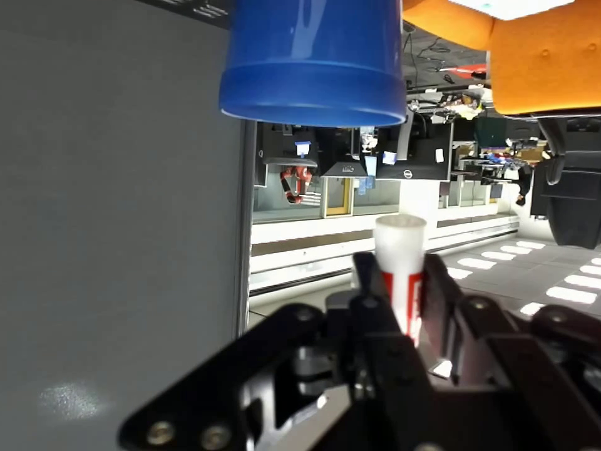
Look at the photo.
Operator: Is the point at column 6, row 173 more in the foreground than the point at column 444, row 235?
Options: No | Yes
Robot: Yes
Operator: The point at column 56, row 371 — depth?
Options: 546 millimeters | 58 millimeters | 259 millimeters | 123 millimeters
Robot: 546 millimeters
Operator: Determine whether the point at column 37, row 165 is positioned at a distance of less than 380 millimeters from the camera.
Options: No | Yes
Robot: No
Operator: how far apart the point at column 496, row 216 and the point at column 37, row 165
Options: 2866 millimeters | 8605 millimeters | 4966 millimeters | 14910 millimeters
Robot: 8605 millimeters
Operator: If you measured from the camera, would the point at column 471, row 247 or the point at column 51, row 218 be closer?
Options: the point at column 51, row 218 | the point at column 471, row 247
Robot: the point at column 51, row 218
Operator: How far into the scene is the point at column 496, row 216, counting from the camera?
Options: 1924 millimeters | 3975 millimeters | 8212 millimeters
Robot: 8212 millimeters
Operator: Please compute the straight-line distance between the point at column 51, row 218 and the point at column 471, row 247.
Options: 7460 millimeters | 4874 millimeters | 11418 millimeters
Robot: 7460 millimeters
